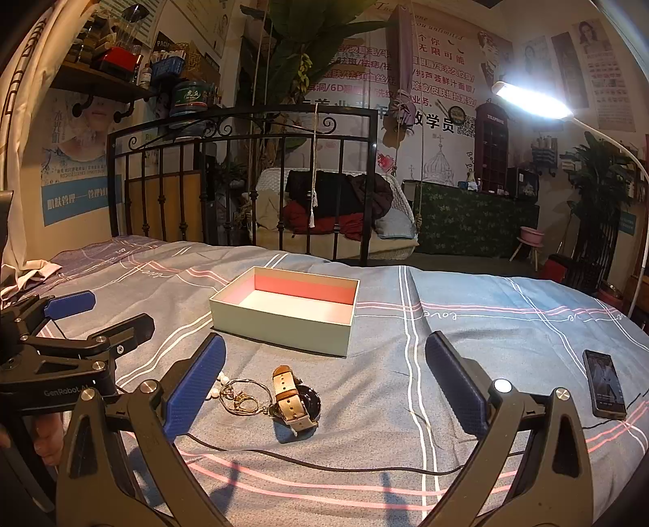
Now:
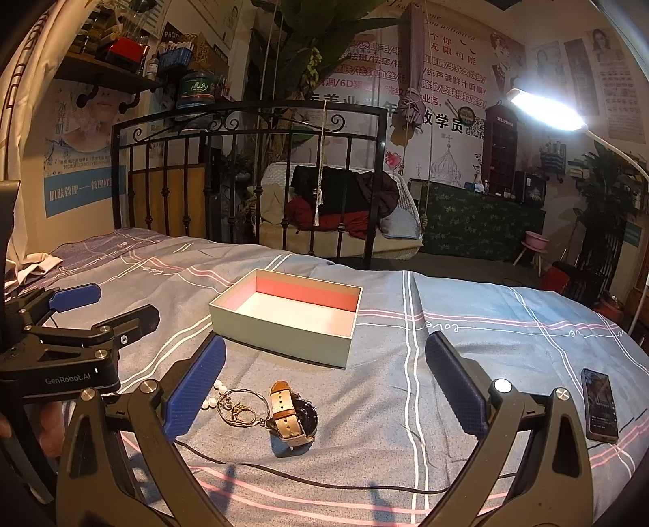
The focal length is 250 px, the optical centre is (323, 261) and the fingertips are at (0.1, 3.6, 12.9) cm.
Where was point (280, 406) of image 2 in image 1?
[283, 387]
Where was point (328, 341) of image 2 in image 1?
[328, 329]
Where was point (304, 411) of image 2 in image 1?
[307, 396]
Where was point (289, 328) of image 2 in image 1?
[289, 319]
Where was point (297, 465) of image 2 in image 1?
[302, 449]
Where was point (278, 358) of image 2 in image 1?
[279, 349]
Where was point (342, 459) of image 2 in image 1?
[347, 441]
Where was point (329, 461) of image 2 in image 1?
[334, 444]
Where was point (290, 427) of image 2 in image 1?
[293, 408]
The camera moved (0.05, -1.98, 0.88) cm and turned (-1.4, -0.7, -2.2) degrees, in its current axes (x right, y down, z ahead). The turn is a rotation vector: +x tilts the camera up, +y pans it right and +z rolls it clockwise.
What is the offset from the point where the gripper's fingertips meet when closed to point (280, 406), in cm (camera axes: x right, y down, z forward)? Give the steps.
Same point in image 1: (283, 387)
Lens distortion: too large to triangulate
Depth by eye ~ 16.7 cm
Right of the camera ~ -3.3 cm
Down from the camera ~ 11.1 cm
Offset = (right, down, depth) - fingertips = (-3.3, 11.1, 16.7) - (0.1, 3.6, 12.9) = (-3.4, 7.5, 3.8) cm
Would closing now pinch that exact spot? no
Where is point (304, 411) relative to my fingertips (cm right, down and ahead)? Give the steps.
Same point in image 1: (307, 396)
Lens distortion: too large to triangulate
Depth by eye ~ 20.4 cm
Right of the camera ~ -1.8 cm
Down from the camera ~ 14.0 cm
Offset = (right, down, depth) - fingertips = (-1.8, 14.0, 20.4) - (0.1, 3.6, 12.9) = (-1.9, 10.4, 7.5) cm
Would closing now pinch that exact spot? no
